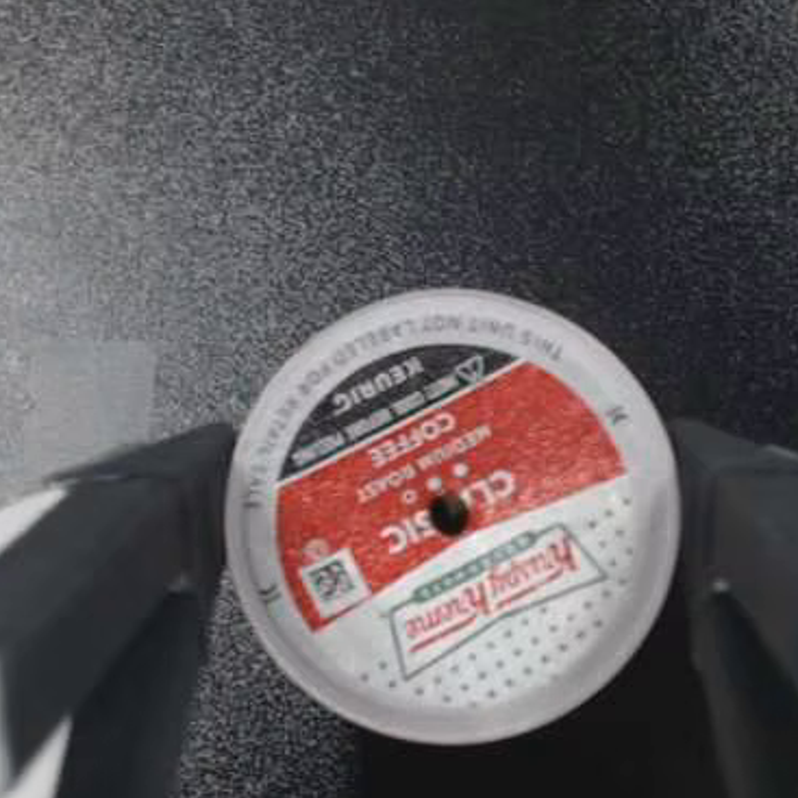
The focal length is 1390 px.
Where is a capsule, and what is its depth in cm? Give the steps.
Position in the image: (453, 542)
Edge pixels: (420, 742), (484, 294)
Span in pixels = sqrt((484 - 420)^2 + (742 - 294)^2) = 453 px
Physical span ≈ 4.9 cm
Depth = focal length * physical span / span in pixels = 1390 * 4.9 / 453 = 15.0 cm
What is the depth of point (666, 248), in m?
0.193
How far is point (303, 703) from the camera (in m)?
0.190
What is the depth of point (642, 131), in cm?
19.5
